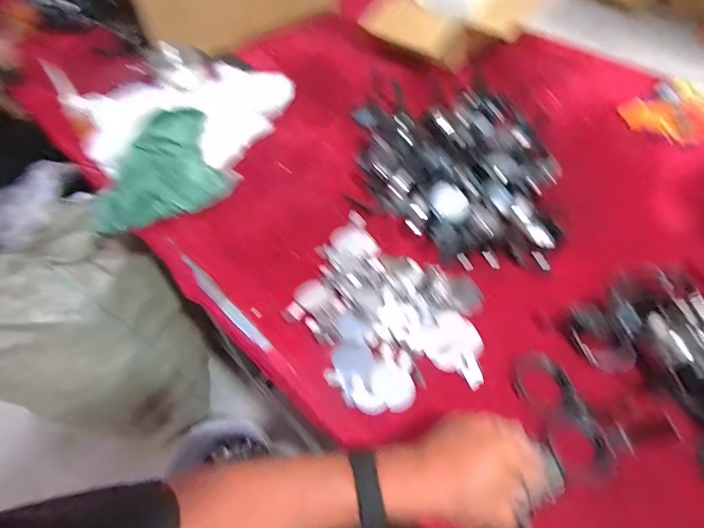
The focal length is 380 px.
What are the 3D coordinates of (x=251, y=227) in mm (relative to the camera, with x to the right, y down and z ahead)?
(-198, -72, 744)

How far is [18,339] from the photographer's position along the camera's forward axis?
2.618 feet

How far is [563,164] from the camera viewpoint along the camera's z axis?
873 millimetres

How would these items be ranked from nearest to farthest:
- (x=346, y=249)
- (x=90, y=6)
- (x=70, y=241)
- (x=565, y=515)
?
(x=565, y=515) → (x=346, y=249) → (x=70, y=241) → (x=90, y=6)

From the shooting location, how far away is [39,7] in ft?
5.14

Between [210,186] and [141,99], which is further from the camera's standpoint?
[141,99]

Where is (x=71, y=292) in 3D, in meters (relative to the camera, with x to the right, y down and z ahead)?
(-0.605, 0.060, 0.818)

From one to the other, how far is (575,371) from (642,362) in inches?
3.30

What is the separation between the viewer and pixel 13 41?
48.70 inches

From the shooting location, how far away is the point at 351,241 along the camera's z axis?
2.278 feet

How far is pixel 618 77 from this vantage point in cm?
97.4

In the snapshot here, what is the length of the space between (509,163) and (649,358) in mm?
408

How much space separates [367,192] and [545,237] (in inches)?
13.42

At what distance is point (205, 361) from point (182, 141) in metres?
0.63

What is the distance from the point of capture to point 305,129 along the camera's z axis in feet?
3.13

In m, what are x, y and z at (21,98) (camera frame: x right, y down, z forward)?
(-1.044, -0.524, 1.199)

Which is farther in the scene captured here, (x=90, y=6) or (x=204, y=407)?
(x=90, y=6)

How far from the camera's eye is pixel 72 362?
85.5cm

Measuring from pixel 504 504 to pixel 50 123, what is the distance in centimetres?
161.4

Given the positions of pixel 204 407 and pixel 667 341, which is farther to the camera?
pixel 204 407

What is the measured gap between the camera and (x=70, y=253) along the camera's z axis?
0.93 m

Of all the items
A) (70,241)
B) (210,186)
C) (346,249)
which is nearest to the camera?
(346,249)

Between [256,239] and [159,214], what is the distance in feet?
0.62
